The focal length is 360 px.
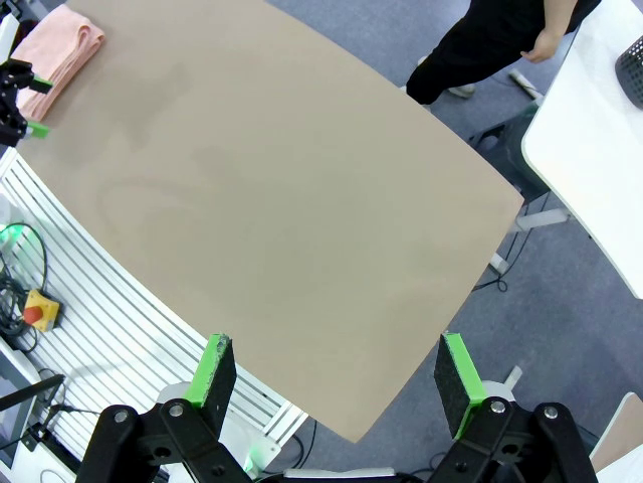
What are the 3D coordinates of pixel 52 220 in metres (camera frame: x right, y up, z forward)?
(-0.664, 0.067, 0.720)

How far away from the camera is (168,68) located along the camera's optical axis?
63.0 centimetres

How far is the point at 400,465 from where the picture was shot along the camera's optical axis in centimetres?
154.8

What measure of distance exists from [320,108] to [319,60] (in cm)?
11.0

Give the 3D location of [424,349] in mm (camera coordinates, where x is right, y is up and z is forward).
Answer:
(189, -188, 644)

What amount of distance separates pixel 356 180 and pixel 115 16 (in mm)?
686

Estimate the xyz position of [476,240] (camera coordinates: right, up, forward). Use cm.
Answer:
(30.1, 1.4, 67.0)

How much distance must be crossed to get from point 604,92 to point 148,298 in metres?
1.323

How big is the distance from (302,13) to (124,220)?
1555 mm

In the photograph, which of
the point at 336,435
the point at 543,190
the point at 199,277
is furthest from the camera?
the point at 336,435

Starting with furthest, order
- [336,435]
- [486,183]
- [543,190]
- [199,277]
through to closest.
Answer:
[336,435] → [543,190] → [486,183] → [199,277]

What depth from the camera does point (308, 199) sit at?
64.0 centimetres

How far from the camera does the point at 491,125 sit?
1683 mm

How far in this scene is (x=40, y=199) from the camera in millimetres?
719

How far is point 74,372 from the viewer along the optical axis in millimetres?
705

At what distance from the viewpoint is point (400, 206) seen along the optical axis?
2.156 feet

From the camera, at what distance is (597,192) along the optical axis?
2.370ft

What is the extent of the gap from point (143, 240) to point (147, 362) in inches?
11.94

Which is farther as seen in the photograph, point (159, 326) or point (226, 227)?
point (159, 326)

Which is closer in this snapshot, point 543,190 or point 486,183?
point 486,183

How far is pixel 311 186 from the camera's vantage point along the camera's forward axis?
0.642 metres

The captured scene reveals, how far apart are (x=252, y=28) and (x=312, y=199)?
0.392 m
